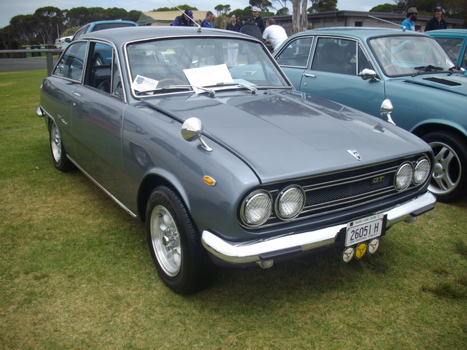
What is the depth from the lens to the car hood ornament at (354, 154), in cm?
234.5
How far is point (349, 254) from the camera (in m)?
2.347
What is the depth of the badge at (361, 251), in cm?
239.5
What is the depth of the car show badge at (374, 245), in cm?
243.9
